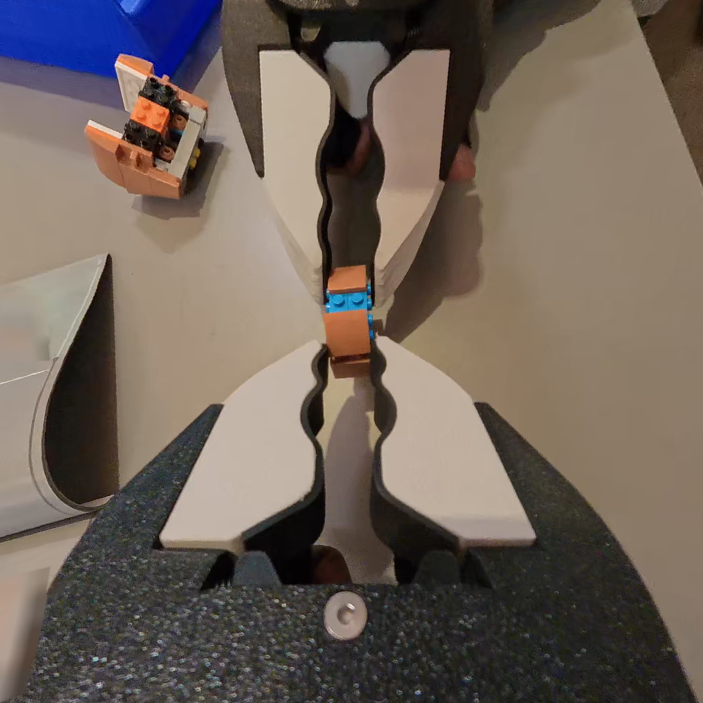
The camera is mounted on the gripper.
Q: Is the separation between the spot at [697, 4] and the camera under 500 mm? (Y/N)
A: Y.
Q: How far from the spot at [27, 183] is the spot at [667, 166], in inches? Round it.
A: 16 in.
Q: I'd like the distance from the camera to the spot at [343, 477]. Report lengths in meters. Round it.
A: 0.17 m.
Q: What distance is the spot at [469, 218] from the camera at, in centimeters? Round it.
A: 21 cm.
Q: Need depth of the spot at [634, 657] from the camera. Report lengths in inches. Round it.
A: 2 in.
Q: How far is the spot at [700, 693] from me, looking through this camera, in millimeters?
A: 130 mm.
